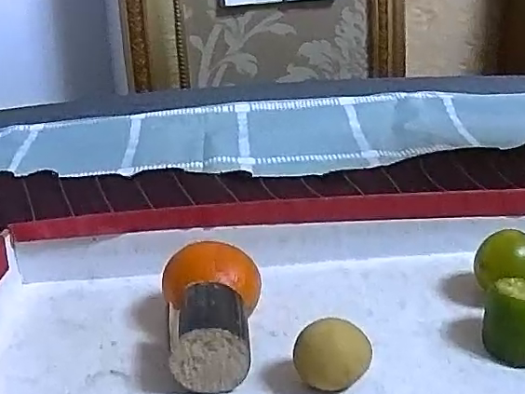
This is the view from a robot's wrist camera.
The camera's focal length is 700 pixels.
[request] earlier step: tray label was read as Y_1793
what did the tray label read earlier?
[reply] the tray label was read as Y_1793.
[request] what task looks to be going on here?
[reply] probably picking or sorting fruit
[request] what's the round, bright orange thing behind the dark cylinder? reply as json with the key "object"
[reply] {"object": "orange fruit"}
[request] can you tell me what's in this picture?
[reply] a white tray with a red rim holds an orange fruit, a yellowish round fruit, some green items and a dark cylinder with a rough pale end, with a light blue cloth behind it.
[request] Teleop here, how wide is the small yellow fruit @ x=330, y=353 so I can set the jaws?
[reply] 0.031m.
